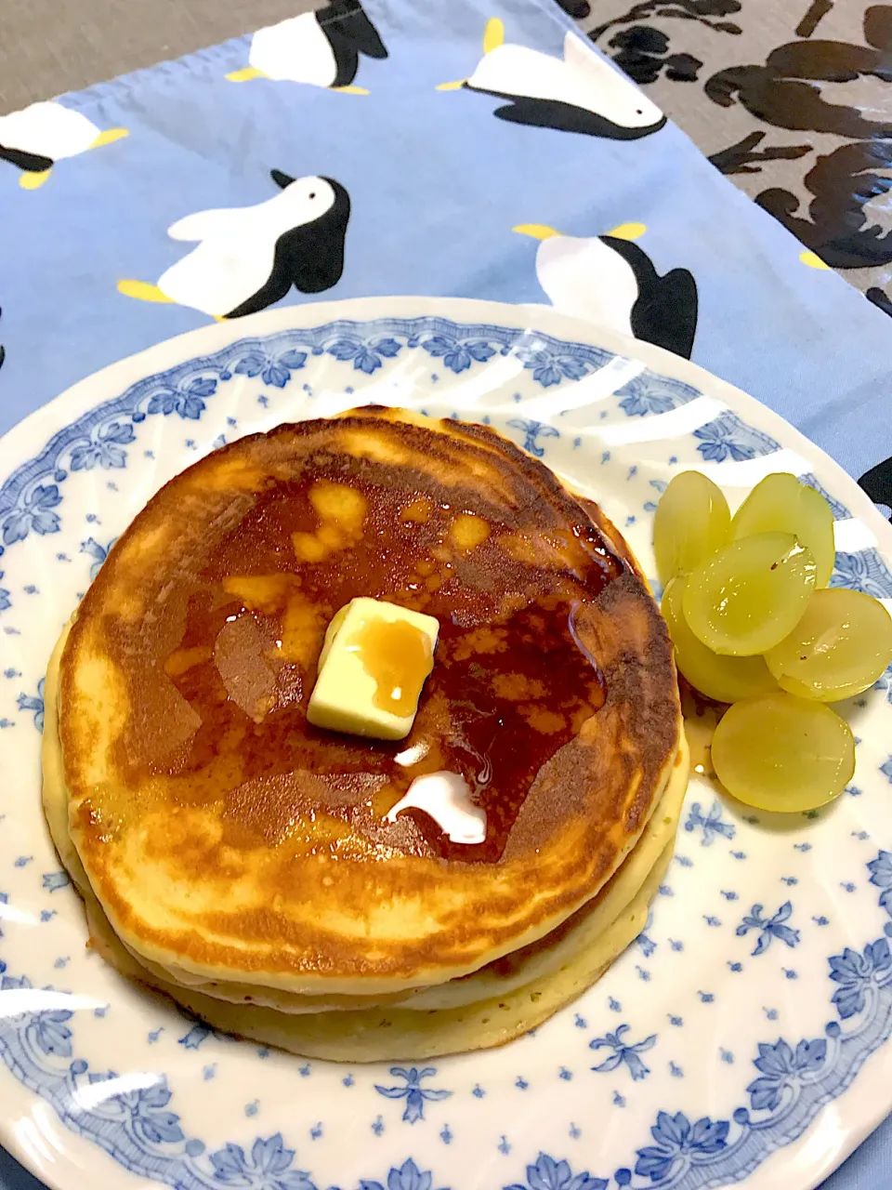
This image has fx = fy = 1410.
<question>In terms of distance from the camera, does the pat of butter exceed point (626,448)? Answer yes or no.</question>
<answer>no</answer>
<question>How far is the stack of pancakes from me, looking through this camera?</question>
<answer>28.0 centimeters</answer>
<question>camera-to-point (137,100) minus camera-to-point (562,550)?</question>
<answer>12.7 centimeters</answer>
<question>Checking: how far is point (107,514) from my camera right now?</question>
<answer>33.4 centimeters</answer>
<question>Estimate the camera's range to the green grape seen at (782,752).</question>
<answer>29.9 centimeters</answer>
